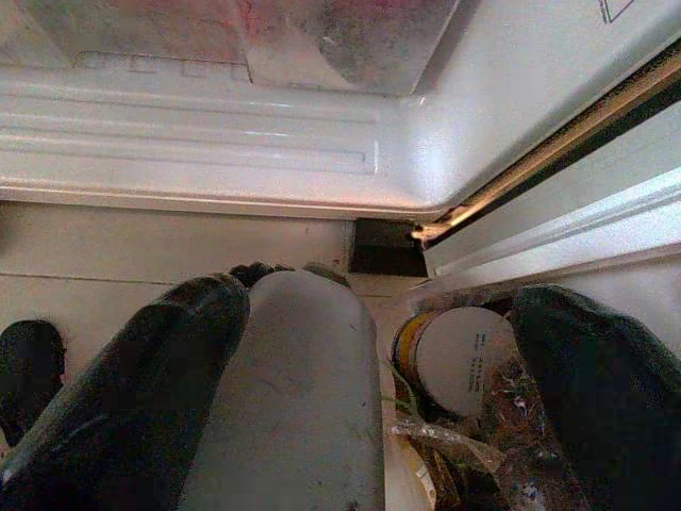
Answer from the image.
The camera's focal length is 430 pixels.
Question: What's the distance to the surface at column 109, row 88 from the camera position?
Answer: About 39.3 centimetres.

Question: What's the camera depth reading for the surface at column 458, row 248?
Answer: About 32.9 centimetres.

Question: How far is the surface at column 179, row 101 from where the picture was taken?
Answer: About 40.0 centimetres.

Question: Let me check the distance from the surface at column 179, row 101 to the surface at column 256, row 434.
Answer: About 37.8 centimetres.

Question: What's the depth to the surface at column 256, row 434?
Answer: About 9.5 centimetres.

Question: How do the surface at column 139, row 412 and the surface at column 63, row 184 compare, which is closer to the camera?
Answer: The surface at column 139, row 412.

Question: Kindly provide the distance between the surface at column 109, row 88 and the surface at column 63, row 184.
Answer: About 9.7 centimetres.

Question: How far apart are the surface at column 458, row 248 and the surface at column 139, row 412 in real space, point to point?
Answer: About 29.4 centimetres.

